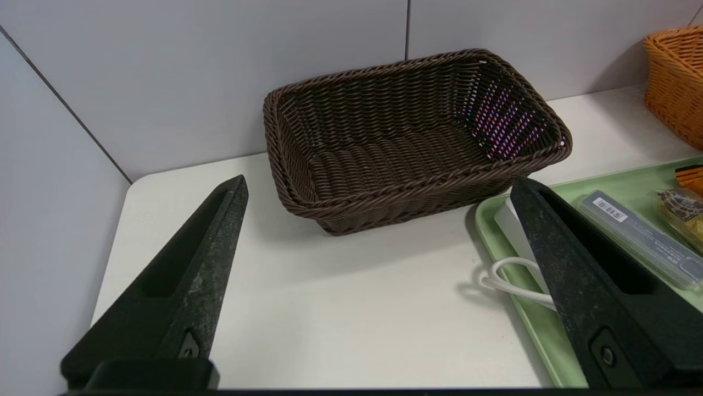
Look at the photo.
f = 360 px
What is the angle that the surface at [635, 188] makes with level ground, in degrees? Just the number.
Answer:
1
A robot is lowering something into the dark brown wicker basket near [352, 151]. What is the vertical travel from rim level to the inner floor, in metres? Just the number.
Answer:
0.094
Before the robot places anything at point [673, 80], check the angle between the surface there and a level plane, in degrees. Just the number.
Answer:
70
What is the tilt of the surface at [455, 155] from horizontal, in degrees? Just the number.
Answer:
1
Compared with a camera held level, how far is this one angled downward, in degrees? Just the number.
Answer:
51
